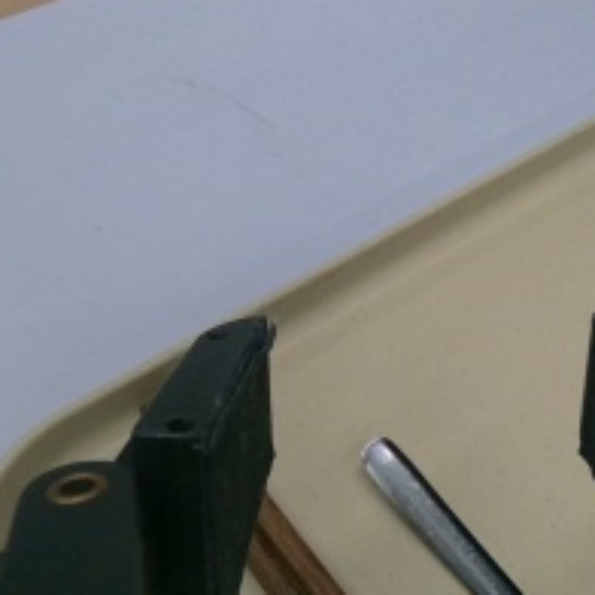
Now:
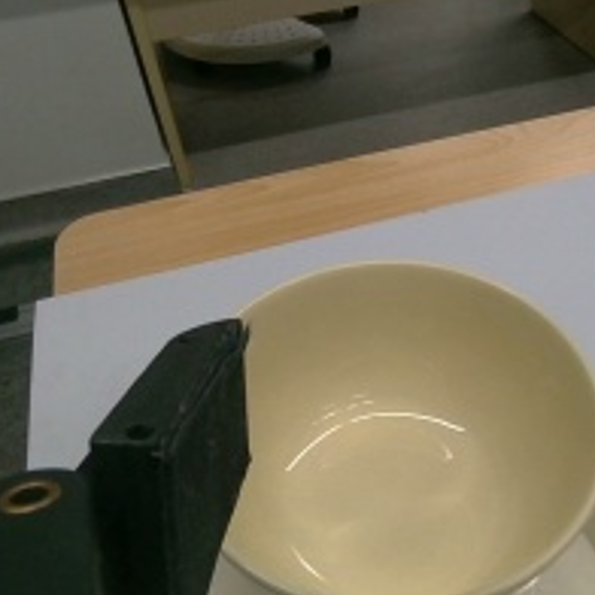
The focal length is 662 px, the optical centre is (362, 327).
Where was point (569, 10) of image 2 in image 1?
out of view
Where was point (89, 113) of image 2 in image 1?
out of view
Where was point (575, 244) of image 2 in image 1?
out of view
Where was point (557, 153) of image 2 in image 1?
[1, 12]
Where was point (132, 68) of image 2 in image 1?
out of view
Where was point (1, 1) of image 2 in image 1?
out of view
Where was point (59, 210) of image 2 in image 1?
out of view
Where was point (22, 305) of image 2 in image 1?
out of view
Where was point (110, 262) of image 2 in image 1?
out of view
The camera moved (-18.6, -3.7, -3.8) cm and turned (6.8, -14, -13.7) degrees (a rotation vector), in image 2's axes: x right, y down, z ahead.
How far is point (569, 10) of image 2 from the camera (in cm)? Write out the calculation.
In image 1: out of view, so can't triangulate
Depth by eye ≈ 185.0 cm
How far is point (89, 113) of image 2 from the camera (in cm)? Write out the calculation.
In image 1: out of view, so can't triangulate
Depth by eye ≈ 126.5 cm
